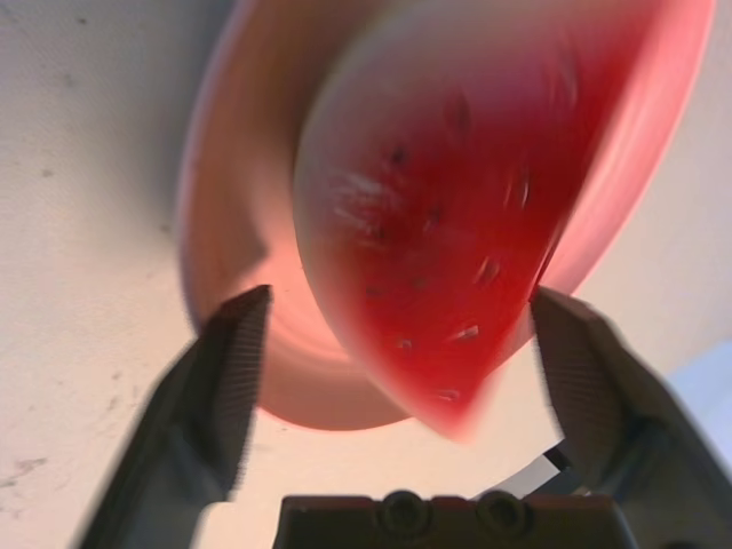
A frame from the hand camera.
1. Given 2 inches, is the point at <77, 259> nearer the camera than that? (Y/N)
N
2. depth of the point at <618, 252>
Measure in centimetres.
Roughly 24.6 centimetres.
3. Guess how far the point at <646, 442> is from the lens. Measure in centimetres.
About 7.5 centimetres from the camera.
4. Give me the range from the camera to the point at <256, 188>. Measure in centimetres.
Estimated at 11.6 centimetres.
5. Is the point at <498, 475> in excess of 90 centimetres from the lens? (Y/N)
N
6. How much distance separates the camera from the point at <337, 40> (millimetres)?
105 millimetres, roughly.
